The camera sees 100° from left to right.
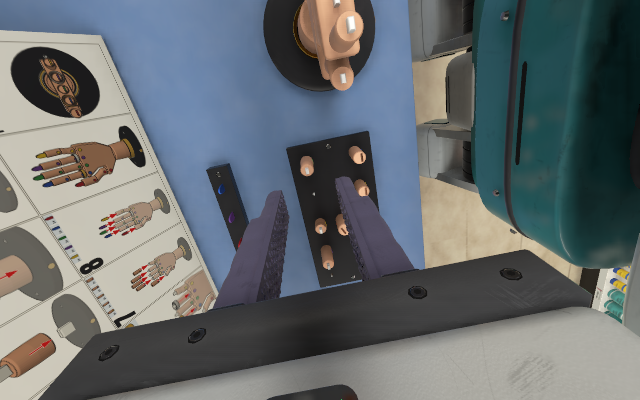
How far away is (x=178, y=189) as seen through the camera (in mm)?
403

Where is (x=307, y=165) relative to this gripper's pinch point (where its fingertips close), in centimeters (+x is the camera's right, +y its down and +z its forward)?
(-0.9, -4.3, 13.7)

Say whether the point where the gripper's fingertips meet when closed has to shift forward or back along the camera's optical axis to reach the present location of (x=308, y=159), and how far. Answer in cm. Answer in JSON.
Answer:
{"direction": "forward", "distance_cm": 15.9}

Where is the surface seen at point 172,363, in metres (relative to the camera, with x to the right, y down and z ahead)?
(-0.035, 0.039, 0.064)

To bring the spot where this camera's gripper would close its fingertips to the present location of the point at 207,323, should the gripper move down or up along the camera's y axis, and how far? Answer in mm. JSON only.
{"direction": "down", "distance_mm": 35}

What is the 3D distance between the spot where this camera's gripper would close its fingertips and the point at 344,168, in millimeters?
198

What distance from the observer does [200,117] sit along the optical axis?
14.47 inches

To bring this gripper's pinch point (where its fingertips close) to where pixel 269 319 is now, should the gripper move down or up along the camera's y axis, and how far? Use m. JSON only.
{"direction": "down", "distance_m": 0.033}

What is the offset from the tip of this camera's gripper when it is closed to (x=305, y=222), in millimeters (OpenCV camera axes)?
(-16, 37, 217)

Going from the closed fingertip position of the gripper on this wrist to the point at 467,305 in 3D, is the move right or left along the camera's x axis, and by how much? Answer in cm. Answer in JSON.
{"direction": "right", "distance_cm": 4.1}

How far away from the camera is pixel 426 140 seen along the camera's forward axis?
1.971 feet

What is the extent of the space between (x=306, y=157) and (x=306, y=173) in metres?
0.04

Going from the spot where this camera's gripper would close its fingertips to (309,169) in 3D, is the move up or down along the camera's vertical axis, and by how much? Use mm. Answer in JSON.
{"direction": "up", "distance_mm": 38}

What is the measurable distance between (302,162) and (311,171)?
0.02 m

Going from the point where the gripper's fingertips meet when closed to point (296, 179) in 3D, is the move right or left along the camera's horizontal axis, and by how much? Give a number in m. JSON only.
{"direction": "left", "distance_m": 0.028}

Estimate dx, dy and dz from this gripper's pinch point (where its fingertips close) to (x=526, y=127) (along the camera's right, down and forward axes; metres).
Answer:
(0.175, -0.058, 0.012)

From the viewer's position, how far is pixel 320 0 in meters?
0.19

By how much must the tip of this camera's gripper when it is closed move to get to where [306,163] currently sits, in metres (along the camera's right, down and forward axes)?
(-0.011, -0.045, 0.137)

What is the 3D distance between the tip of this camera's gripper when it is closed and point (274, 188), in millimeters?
212
